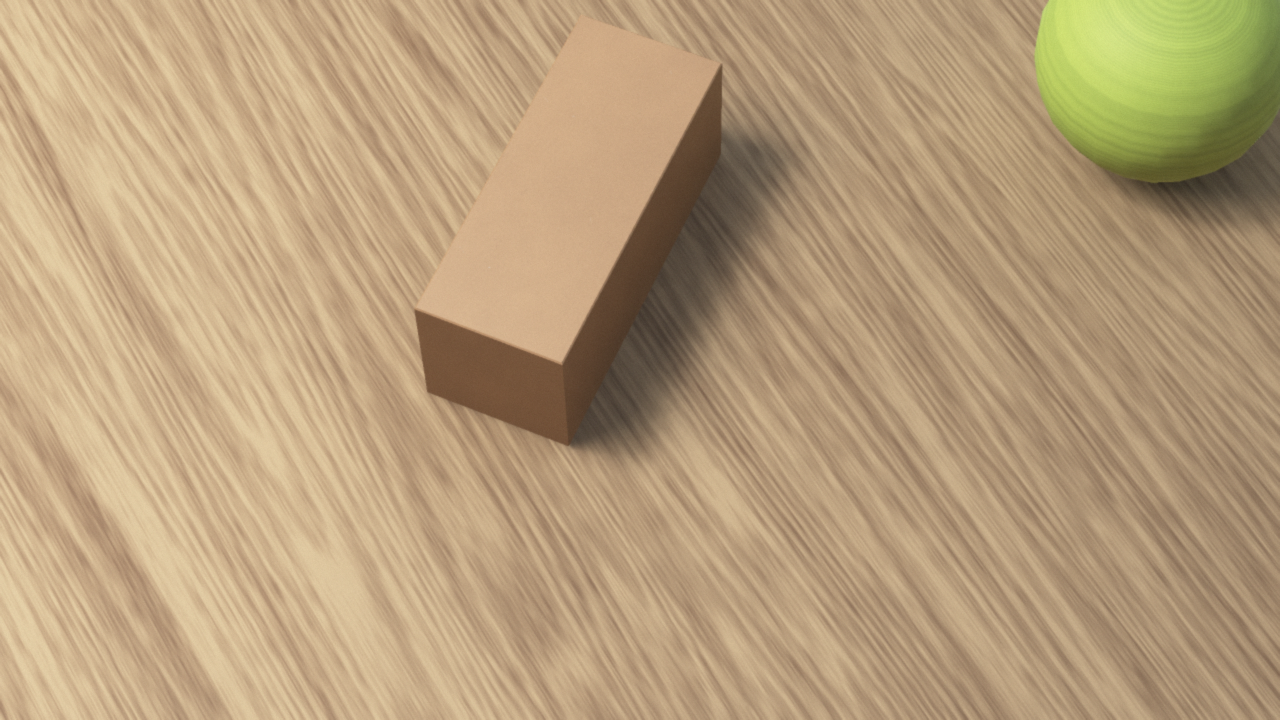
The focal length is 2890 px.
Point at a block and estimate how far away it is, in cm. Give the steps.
Position in the image: (571, 230)
Edges: (474, 409), (665, 44)
Apparent size = √((665 − 474)² + (409 − 44)²) = 412 px
Actual size ≈ 11.7 cm
Depth = focal length × actual size / apparent size = 2890 × 11.7 / 412 = 82.1 cm
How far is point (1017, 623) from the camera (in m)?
0.78
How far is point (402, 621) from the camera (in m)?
0.78
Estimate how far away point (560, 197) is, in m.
0.79
